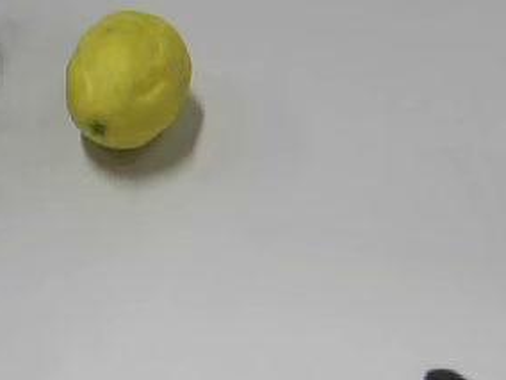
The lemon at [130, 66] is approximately 6 cm in width.
